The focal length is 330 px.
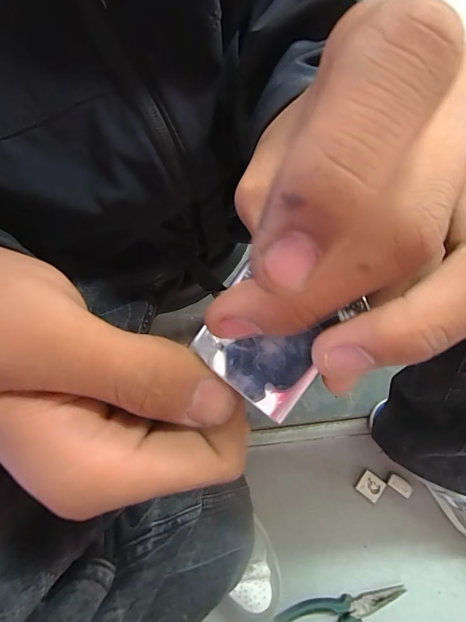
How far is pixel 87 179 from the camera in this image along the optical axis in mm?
183

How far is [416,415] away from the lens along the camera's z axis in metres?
0.416

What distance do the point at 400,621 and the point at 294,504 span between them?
21.2 cm

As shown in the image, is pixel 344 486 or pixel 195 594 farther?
pixel 344 486

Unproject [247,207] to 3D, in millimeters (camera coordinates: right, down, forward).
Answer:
(5, -38, 121)

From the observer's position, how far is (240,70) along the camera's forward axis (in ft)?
0.588

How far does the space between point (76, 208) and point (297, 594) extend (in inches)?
23.95

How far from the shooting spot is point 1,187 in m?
0.163

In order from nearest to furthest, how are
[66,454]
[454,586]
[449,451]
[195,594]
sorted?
[66,454] < [195,594] < [449,451] < [454,586]

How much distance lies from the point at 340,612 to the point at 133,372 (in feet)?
2.054

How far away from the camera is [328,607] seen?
1.640 feet

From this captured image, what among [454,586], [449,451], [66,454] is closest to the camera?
[66,454]

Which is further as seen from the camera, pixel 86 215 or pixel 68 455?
pixel 86 215

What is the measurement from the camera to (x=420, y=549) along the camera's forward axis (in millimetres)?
526

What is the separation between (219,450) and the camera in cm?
10.0

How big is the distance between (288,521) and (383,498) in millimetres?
160

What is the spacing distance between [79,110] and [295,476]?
0.579 meters

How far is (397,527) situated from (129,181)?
63.3 cm

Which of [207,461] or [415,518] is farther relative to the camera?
[415,518]

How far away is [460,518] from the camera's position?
20.17 inches

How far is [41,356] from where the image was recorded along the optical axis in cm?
7.7

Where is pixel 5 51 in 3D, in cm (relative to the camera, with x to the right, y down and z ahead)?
(-10.3, -11.8, 15.2)

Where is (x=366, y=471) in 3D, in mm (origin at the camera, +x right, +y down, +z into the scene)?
(222, 266, 554)
